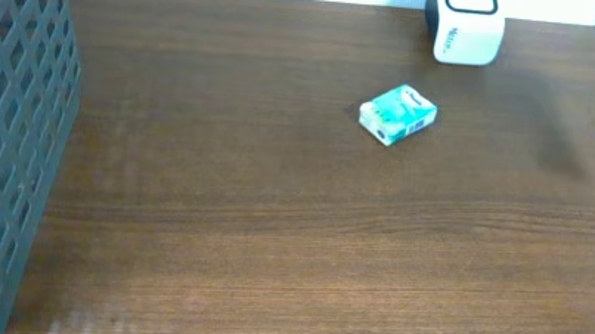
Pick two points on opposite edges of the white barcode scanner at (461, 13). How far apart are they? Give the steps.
True span ≈ 9.8 cm
Edge pixels: (425, 13), (499, 13)
Span in the image = 499 - 425 = 74 px
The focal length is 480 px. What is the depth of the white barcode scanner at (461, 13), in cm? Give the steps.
Depth = focal length × true span / span in the image = 480 × 9.8 / 74 = 63.6 cm
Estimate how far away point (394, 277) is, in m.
0.434
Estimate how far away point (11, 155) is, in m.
0.329
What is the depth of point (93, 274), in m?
0.395
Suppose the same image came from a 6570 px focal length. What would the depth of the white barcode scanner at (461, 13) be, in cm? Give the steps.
Depth = focal length × true span / span in the image = 6570 × 9.8 / 74 = 870.1 cm
